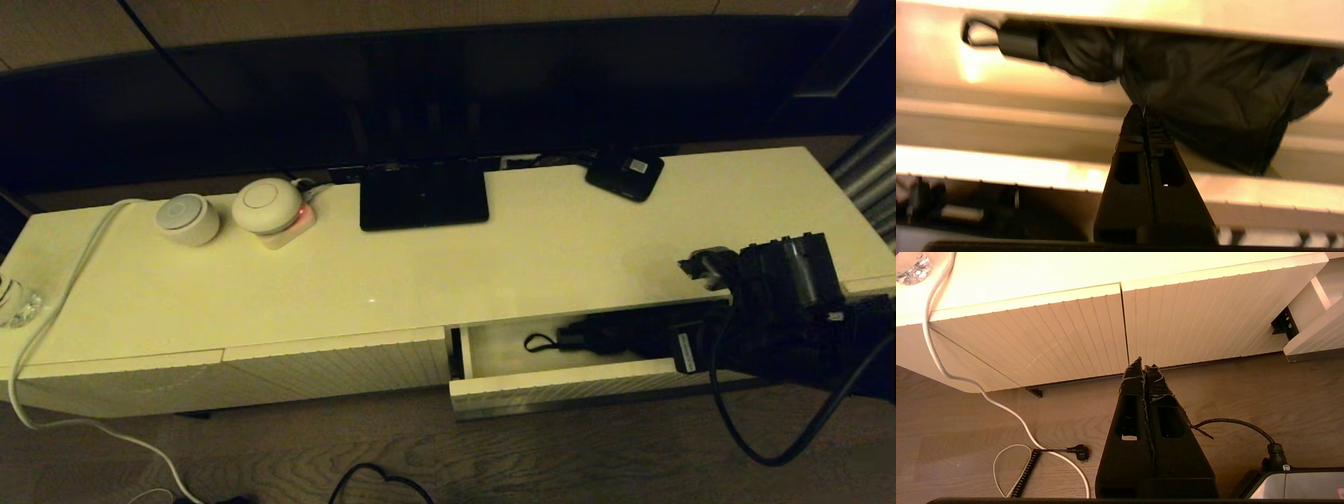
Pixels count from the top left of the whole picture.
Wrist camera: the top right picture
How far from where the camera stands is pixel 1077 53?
0.162 meters

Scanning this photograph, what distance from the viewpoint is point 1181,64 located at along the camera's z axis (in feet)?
0.533

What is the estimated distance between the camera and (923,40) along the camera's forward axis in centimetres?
20.9

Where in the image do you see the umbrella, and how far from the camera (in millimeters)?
(1211, 90), 165 millimeters

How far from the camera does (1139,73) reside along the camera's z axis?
171 millimetres

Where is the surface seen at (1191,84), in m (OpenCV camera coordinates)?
(0.052, -0.031, 0.165)

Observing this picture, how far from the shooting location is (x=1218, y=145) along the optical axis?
0.162 metres

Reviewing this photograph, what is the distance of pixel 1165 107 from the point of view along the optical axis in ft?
0.556

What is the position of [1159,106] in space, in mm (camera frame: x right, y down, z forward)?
(28, -16, 170)

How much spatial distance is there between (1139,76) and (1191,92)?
41mm

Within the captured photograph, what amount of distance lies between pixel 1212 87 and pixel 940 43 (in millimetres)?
246

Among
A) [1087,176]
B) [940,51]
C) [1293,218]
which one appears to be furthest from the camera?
[1293,218]

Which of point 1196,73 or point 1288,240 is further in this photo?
point 1288,240

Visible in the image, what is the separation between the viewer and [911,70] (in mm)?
219

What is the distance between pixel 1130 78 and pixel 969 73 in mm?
164

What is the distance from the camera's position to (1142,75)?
171mm

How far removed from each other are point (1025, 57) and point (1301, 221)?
79.4cm

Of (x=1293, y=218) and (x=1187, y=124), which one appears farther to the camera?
(x=1293, y=218)
